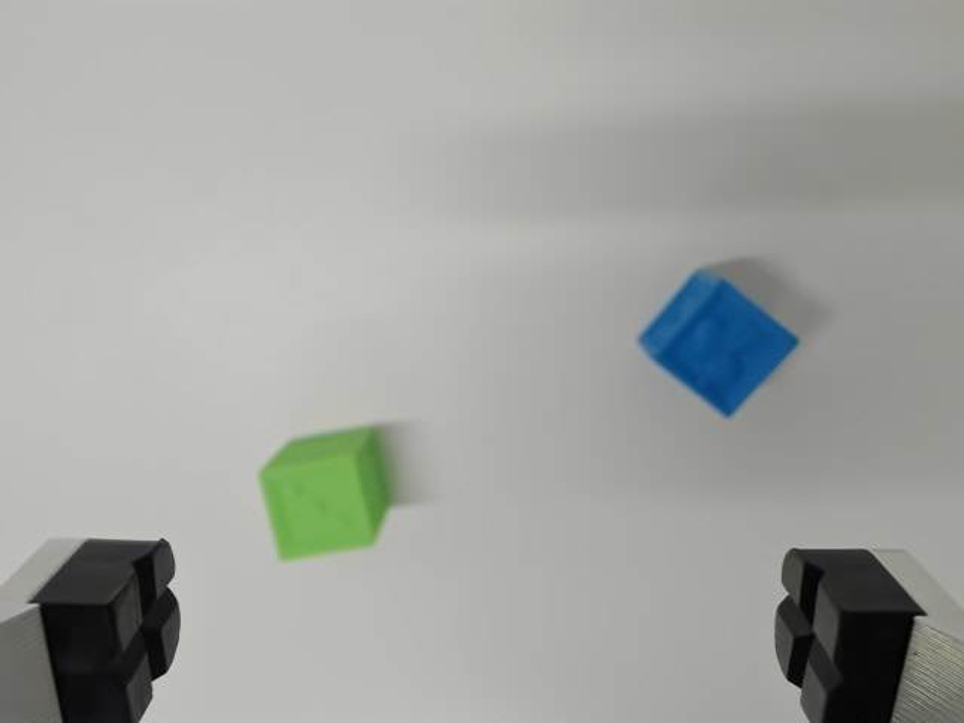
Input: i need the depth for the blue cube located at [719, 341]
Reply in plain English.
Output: Approximately 39.9 cm.
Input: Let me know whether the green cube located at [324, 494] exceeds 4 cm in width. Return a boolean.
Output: True
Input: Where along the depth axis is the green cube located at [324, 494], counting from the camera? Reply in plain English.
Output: 42.3 cm, roughly.
